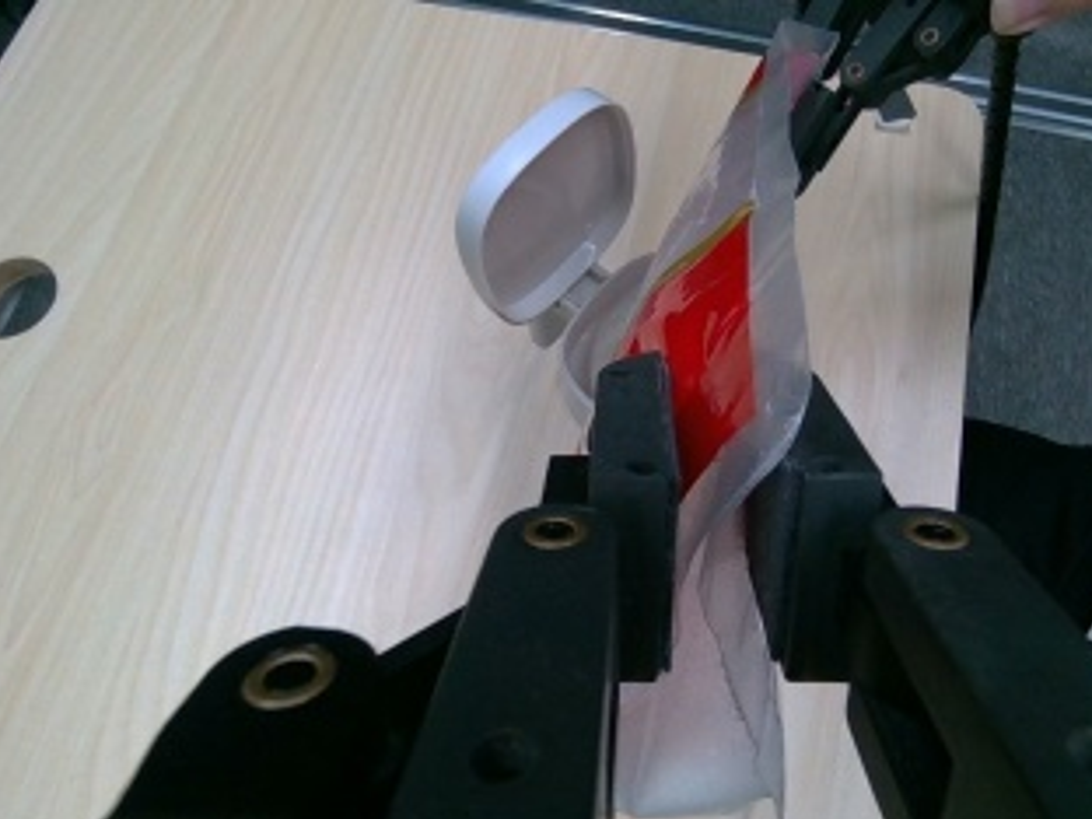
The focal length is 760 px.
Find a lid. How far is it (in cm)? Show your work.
Position in the image: (544, 204)
Edges: (474, 279), (628, 125)
Span in the image = √((628 − 474)² + (279 − 125)²) = 218 px
Physical span ≈ 7.4 cm
Distance from the camera = focal length × physical span ÷ span in the image = 760 × 7.4 ÷ 218 = 25.8 cm
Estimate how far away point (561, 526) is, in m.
0.079
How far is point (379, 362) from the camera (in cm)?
39.9
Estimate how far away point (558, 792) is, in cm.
5.0
